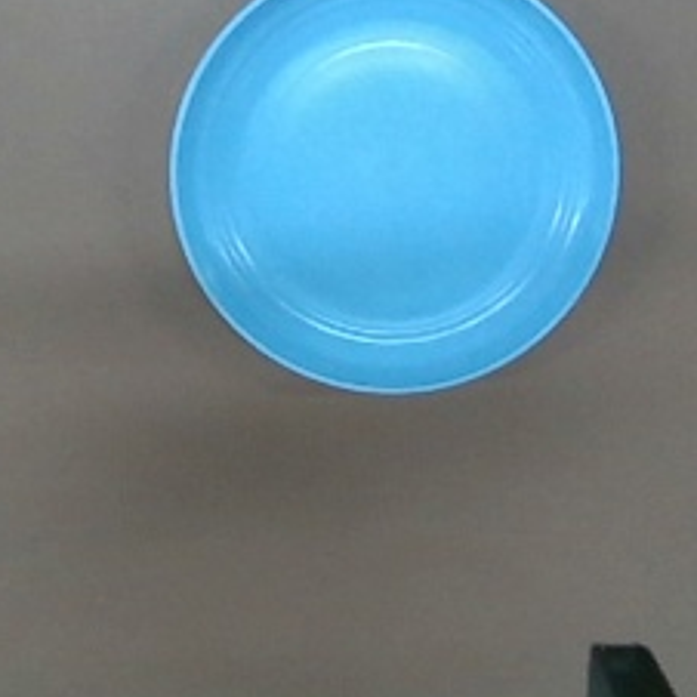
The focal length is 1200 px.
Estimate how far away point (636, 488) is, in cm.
57.5
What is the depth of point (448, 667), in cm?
59.0
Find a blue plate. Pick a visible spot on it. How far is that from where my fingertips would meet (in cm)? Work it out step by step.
Where the fingertips would meet: at (239, 672), depth ≈ 16.4 cm
Blue plate: at (399, 152), depth ≈ 54.4 cm
Ahead = object depth - fingertip depth = 54.4 - 16.4 = 38.0 cm
Right of the fingertips ≈ 4.9 cm
Down from the fingertips ≈ -9.3 cm
Distance = sqrt(ahead^2 + right^2 + down^2) = sqrt(38.0^2 + 4.9^2 + (-9.3)^2) = 39.4 cm
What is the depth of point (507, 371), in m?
0.566
